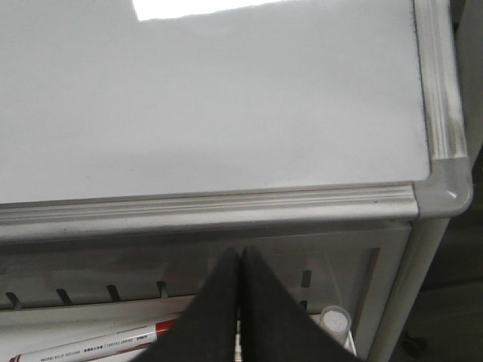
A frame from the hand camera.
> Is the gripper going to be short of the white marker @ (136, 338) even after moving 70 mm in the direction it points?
yes
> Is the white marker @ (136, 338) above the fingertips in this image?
no
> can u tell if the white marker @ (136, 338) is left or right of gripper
left
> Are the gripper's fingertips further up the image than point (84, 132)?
no
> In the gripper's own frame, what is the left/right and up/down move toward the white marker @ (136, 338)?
85 mm left / 159 mm down
